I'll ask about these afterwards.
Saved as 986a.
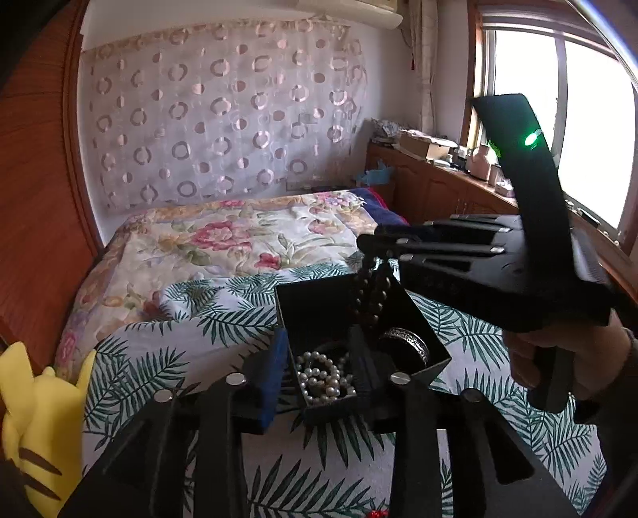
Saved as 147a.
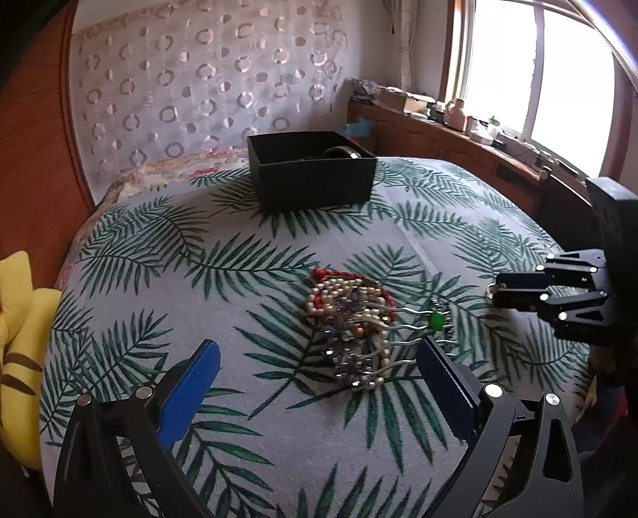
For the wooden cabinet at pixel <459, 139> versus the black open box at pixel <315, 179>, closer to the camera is the black open box.
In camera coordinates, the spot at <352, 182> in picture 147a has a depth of ten inches.
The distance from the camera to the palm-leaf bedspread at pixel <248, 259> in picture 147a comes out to eight inches.
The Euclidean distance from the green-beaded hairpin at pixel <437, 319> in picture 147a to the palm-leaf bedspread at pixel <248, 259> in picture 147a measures six inches.
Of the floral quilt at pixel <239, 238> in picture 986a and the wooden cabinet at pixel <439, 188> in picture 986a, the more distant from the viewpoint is the wooden cabinet.
